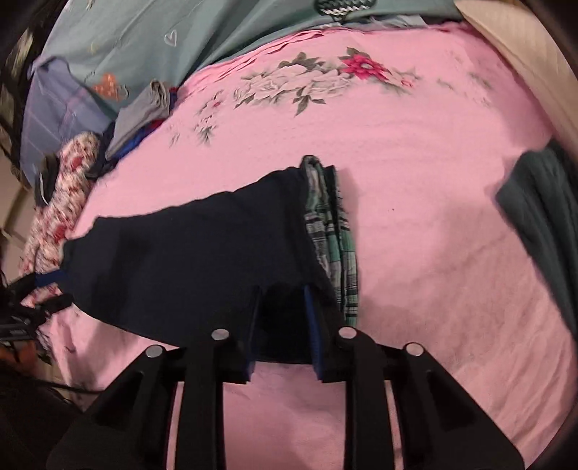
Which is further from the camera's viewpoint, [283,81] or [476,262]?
[283,81]

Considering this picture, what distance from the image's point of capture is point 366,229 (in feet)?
0.452

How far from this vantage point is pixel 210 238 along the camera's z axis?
0.164 m

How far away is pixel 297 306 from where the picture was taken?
0.118 m

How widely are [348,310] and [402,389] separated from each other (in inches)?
2.45

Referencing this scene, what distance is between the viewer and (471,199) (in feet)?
0.401

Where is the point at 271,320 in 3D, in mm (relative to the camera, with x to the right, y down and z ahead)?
(-8, 48, 118)

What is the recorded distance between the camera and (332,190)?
0.136 metres

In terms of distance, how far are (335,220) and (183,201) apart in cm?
18.3

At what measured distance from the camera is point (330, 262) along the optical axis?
121 mm

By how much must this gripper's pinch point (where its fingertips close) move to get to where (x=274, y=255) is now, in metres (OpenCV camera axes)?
(-0.009, -0.025, 0.007)

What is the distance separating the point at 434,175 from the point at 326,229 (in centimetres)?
10.2

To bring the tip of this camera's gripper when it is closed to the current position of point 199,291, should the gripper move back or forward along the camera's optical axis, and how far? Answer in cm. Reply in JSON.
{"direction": "forward", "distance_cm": 2.0}

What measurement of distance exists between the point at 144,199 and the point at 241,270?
0.847 ft

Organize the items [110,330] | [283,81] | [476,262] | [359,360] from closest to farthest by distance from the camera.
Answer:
[359,360]
[476,262]
[110,330]
[283,81]

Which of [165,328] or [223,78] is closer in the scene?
[165,328]

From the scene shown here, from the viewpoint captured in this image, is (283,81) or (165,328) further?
(283,81)

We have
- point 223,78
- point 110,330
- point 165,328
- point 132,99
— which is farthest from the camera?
point 132,99

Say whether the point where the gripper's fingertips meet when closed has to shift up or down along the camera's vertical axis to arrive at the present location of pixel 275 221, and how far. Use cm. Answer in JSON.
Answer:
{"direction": "up", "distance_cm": 4.6}

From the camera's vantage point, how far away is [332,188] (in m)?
0.136

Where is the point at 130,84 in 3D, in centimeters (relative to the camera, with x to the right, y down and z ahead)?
(-49.9, -48.7, 45.3)

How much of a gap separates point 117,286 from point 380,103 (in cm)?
36.6

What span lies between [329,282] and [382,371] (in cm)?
6.4

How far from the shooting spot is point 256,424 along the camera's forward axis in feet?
0.314

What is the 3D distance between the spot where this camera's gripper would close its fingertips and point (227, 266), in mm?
48

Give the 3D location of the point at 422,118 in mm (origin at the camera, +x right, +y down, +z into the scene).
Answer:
(137, -119, 169)

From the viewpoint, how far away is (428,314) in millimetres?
99
